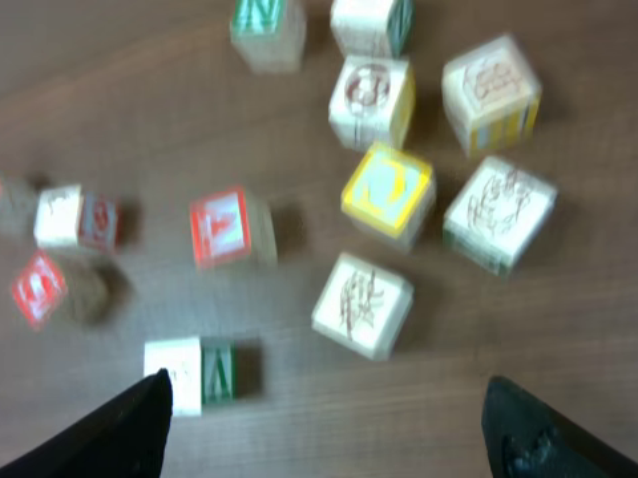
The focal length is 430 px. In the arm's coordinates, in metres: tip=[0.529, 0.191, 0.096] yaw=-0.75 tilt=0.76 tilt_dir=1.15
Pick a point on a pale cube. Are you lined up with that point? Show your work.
Pale cube: at (367, 296)
Going straight down, the gripper lands at: (396, 380)
Offset right in the image ≈ -0.006 m
Offset up in the image ≈ 0.033 m
Image right, in the arm's axes = (cos(yaw), sin(yaw)) = (cos(-0.75), sin(-0.75)) = (0.732, -0.682)
Image up, in the arm's axes = (-sin(yaw), cos(yaw)) = (0.682, 0.732)
Move = offset right × image right + offset up × image up = -0.006 × (0.732, -0.682) + 0.033 × (0.682, 0.732) = (0.018, 0.028) m
New position = tip + move = (0.529, 0.191) + (0.018, 0.028) = (0.547, 0.219) m
Distance to move = √(0.018² + 0.028²) = 0.033 m
Lined up (within 0.02 m)? 0.033 ≥ 0.02, so no
